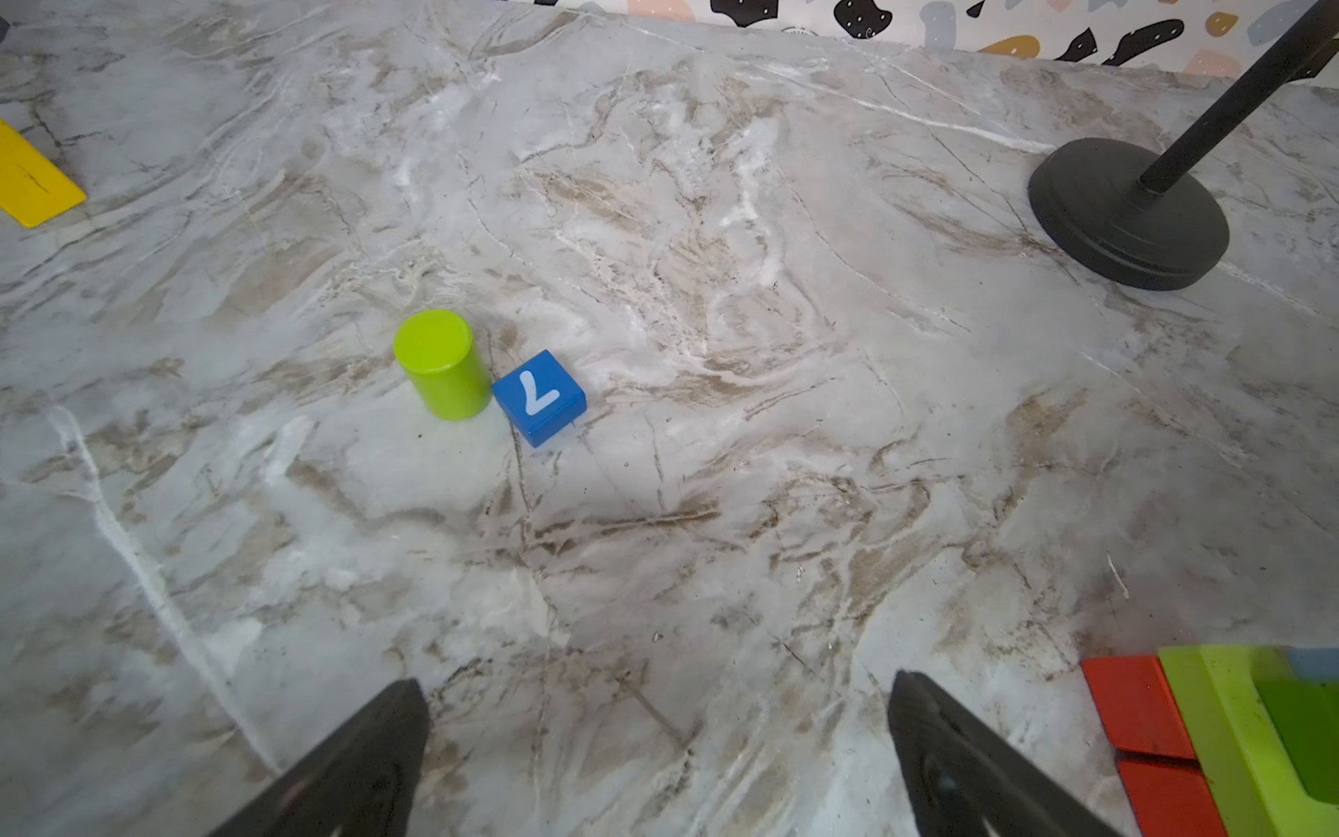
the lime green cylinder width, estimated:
2.8 cm
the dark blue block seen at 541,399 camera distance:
20.6 cm
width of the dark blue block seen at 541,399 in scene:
3.1 cm
